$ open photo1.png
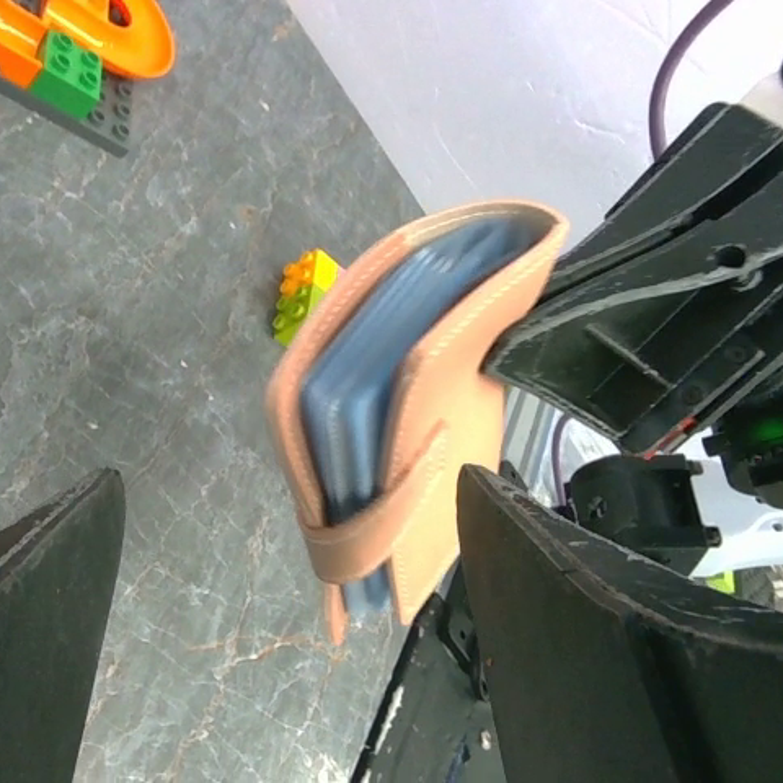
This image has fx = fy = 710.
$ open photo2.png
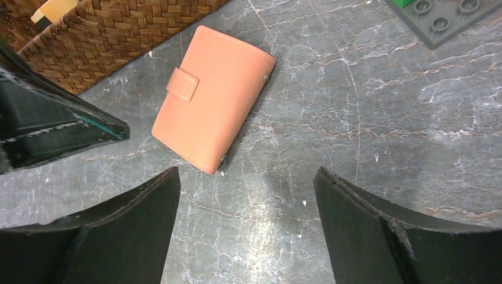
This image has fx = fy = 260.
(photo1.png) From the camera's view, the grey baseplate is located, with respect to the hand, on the left.
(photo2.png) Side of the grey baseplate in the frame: right.
